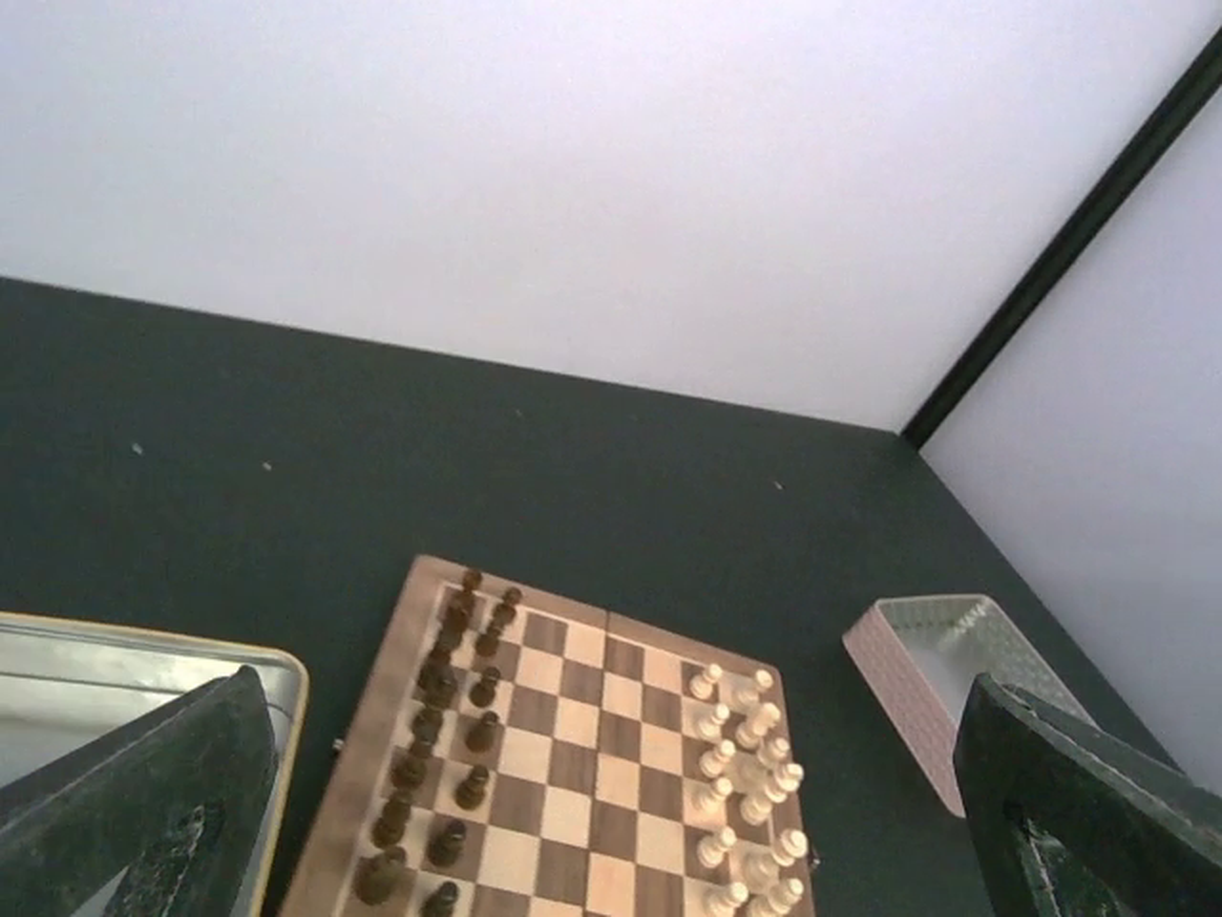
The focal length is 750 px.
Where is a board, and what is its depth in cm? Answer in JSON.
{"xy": [587, 826], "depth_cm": 42.0}
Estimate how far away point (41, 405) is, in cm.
52.2
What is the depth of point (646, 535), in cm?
67.3
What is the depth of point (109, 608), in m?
0.432
